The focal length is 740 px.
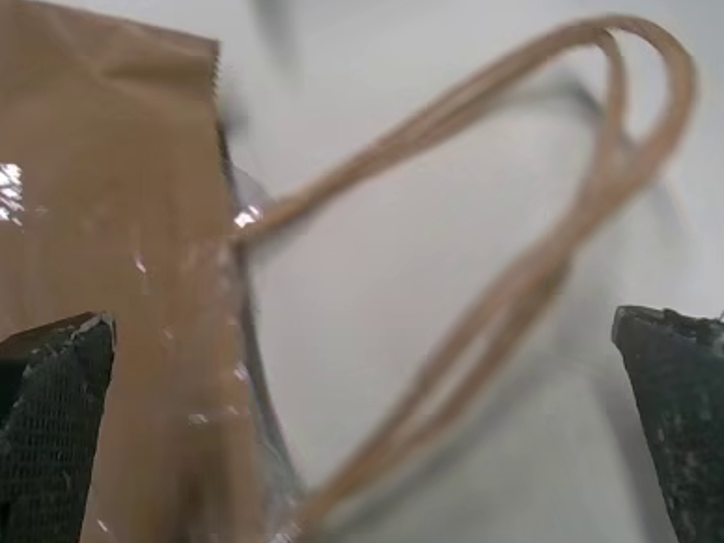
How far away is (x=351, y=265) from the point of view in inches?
6.13

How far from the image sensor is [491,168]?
0.506 feet

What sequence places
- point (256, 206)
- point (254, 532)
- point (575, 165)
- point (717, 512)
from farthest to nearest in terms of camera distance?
point (256, 206) → point (575, 165) → point (254, 532) → point (717, 512)

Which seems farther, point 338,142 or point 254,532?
point 338,142

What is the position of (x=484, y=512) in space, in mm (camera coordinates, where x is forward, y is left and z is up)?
(121, -20, -39)

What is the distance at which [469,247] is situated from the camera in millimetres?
147

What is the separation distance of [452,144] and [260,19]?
8.6 cm

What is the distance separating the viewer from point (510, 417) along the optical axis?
127 millimetres

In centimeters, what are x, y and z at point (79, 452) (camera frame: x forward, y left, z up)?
(8.7, 3.4, -2.2)

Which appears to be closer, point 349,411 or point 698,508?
point 698,508

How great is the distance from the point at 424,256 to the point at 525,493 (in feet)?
0.17

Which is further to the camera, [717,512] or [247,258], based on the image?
[247,258]

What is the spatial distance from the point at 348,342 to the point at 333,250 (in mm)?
23

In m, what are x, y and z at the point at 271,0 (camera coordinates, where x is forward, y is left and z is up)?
(0.217, 0.027, 0.081)

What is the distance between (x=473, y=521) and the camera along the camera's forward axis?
0.12m

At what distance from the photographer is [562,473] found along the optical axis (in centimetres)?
12.0

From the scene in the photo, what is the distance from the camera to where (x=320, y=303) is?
15.3 centimetres

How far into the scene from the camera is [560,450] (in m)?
0.12

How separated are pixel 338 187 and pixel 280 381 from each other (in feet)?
0.16

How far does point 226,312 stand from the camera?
15.3 centimetres

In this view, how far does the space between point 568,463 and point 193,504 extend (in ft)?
0.20

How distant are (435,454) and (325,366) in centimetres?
2.9

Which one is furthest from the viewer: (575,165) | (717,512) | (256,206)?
(256,206)
